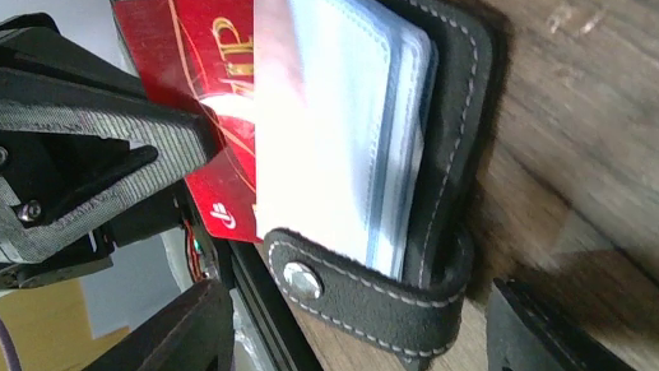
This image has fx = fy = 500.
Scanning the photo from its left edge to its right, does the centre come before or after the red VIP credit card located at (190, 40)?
after

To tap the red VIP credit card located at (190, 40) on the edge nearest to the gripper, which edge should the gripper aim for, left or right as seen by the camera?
right

